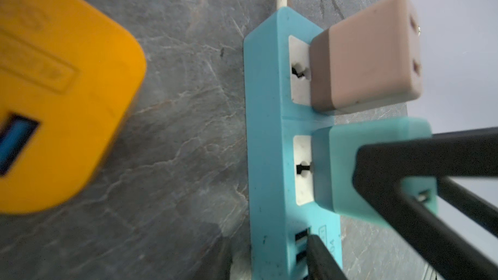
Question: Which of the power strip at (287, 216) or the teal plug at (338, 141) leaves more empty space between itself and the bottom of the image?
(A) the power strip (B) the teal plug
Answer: (B) the teal plug

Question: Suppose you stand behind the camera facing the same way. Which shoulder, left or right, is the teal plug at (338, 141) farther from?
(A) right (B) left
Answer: (B) left

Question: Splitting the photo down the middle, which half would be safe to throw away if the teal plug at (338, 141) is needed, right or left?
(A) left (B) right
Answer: (A) left

